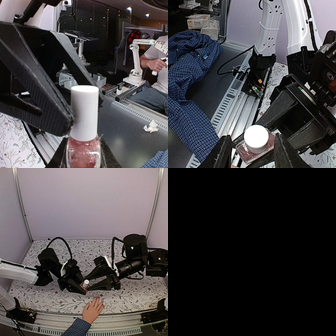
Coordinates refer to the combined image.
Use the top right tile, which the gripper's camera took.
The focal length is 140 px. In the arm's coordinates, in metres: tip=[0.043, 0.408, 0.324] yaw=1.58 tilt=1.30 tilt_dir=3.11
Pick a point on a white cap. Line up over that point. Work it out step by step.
White cap: at (256, 137)
Spot straight below the gripper: (252, 140)
Error right in the image ≈ 0.000 m
Error up in the image ≈ -0.004 m
Image right, in the arm's axes = (cos(yaw), sin(yaw)) = (cos(1.58), sin(1.58)) = (-0.009, 1.000)
Image up, in the arm's axes = (-sin(yaw), cos(yaw)) = (-1.000, -0.009)
Move = error right × image right + error up × image up = 0.000 × (-0.009, 1.000) + (-0.004) × (-1.000, -0.009) = (0.004, 0.000) m
New position = tip + move = (0.043, 0.408) + (0.004, 0.000) = (0.047, 0.408) m
Length of the move = √(0.004² + 0.000²) = 0.004 m
Lined up before the move (within 0.02 m)? 0.004 < 0.02, so yes
